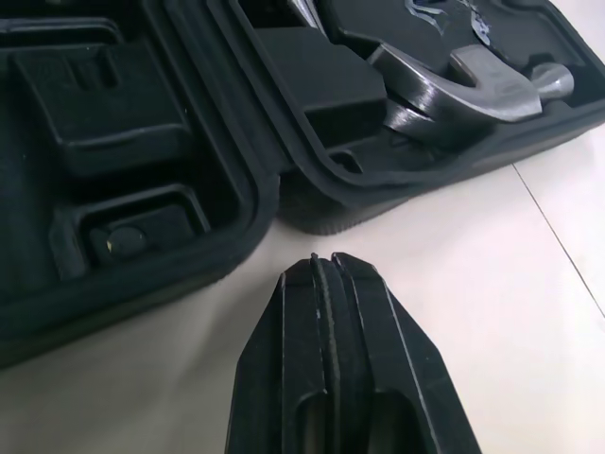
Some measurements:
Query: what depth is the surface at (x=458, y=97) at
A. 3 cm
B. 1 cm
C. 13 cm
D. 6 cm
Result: C.
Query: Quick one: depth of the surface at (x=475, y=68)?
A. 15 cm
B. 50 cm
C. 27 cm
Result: A.
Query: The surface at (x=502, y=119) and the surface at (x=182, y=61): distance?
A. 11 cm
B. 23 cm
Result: A.
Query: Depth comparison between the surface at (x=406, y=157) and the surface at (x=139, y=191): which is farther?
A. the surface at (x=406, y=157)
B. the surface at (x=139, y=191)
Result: A.
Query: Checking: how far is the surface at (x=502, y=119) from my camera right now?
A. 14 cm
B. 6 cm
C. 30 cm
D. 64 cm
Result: A.
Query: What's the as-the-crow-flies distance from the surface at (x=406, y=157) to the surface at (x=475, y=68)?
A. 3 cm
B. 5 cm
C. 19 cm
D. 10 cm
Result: B.
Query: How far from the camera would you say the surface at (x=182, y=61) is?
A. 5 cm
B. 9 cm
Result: B.
